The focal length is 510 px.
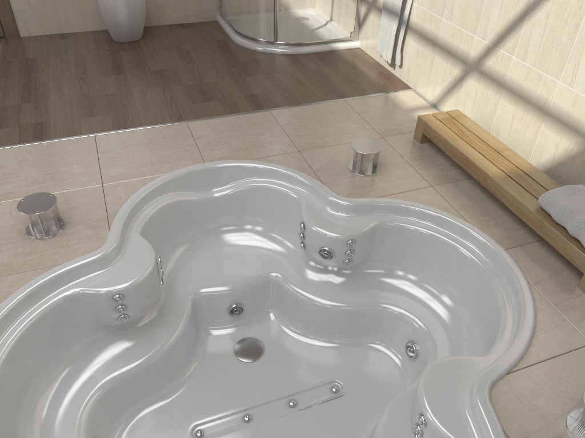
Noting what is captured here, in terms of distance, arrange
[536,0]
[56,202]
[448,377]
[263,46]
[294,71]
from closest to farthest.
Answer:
[448,377] → [56,202] → [536,0] → [294,71] → [263,46]

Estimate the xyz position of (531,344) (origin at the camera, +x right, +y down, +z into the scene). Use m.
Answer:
(0.82, 0.43, 1.75)

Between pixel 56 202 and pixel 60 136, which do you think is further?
pixel 60 136

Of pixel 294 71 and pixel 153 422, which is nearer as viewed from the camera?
pixel 153 422

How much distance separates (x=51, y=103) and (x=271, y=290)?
1.76 metres

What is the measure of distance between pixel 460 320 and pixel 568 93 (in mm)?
1114

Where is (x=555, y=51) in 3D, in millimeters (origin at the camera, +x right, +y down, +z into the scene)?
(1170, -750, 2259)

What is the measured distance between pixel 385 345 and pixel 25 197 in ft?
5.75

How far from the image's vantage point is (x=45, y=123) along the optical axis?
9.29 ft

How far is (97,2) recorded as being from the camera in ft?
11.8

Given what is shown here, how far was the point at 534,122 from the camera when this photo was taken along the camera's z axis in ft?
8.04

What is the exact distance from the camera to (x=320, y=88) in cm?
331

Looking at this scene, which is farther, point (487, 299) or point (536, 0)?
point (536, 0)

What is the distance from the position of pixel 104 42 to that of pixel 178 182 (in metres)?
1.98

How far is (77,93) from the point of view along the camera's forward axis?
3140 millimetres

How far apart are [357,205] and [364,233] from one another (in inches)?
5.4

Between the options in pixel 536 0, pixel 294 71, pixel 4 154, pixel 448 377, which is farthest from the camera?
pixel 294 71

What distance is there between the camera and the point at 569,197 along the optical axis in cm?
207

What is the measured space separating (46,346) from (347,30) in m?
3.02

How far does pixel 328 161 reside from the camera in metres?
2.62

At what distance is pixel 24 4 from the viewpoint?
3735 millimetres

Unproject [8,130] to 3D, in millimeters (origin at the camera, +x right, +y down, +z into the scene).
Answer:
(-1545, -480, 2755)

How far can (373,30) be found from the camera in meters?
3.67
